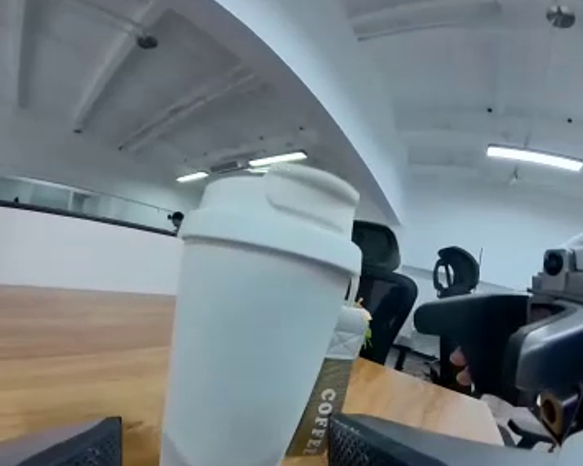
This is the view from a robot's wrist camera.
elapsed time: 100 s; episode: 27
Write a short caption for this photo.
Gripper at a white cup in an office
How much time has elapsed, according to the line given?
100 s
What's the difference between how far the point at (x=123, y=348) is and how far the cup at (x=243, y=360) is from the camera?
0.7 feet
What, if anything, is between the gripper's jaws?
A white cup with a lid is between the gripper's jaws.
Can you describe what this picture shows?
A lidded white cup stands between two dark gripper jaws at a wooden table, with a bag marked with coffee lettering behind it, and black office chairs and ceiling lights in the background.
